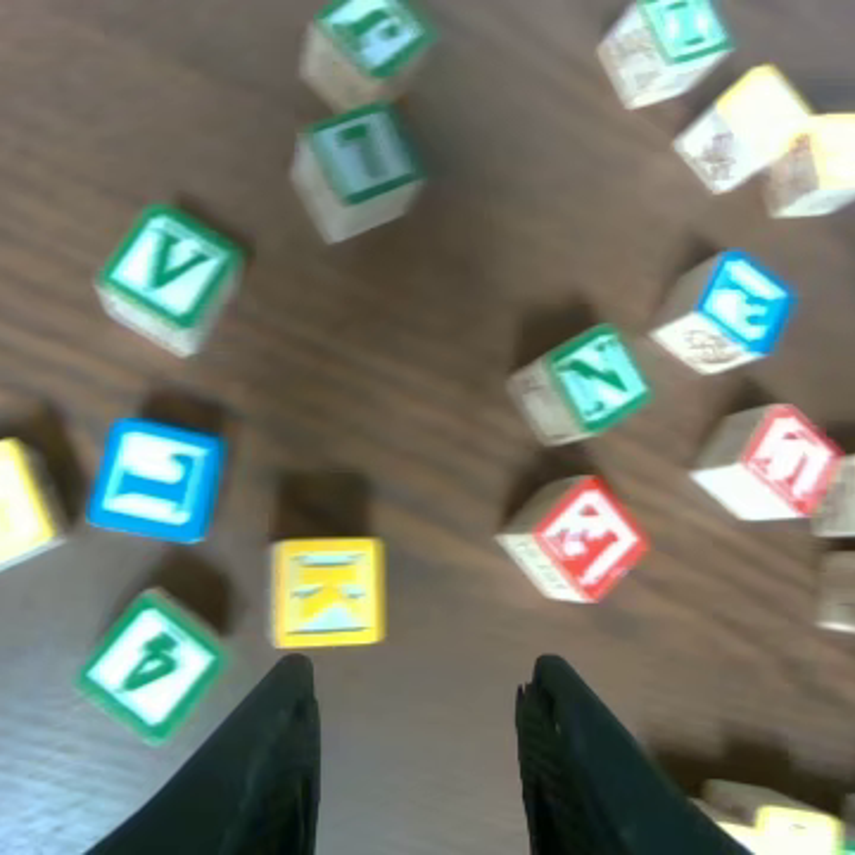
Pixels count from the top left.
> For alignment with the butterfly block at column 153, row 668, what lateral step should the arm take?
Left by 70mm
> Estimate how much forward motion is left before the fingertips draw even with the blue block at column 153, row 499.
112mm
> Looking down from my wrist, is the blue block at column 153, row 499 off to my left?
Yes
> Suppose you drive the end effector forward by 200mm. Would you still come up short of the butterfly block at column 153, row 668?
No
